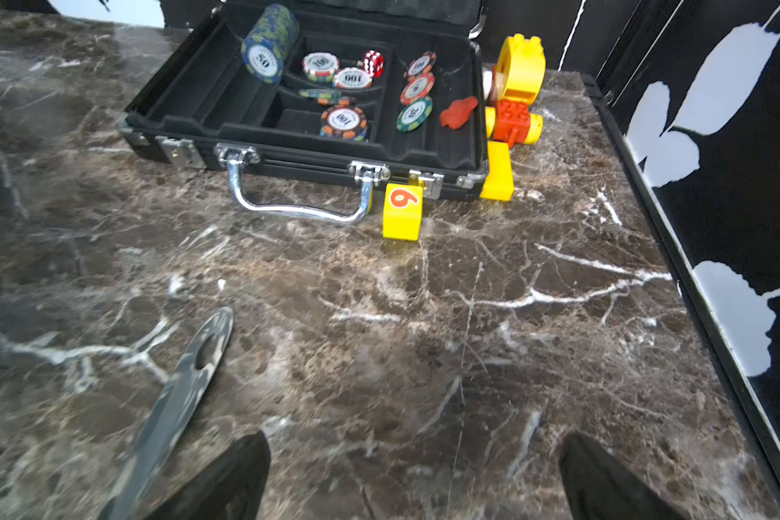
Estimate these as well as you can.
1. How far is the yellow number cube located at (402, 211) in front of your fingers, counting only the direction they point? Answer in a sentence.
I'd say 14.7 cm.
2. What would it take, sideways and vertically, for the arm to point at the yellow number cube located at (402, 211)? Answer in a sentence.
I'd say 0.8 cm left and 3.0 cm up.
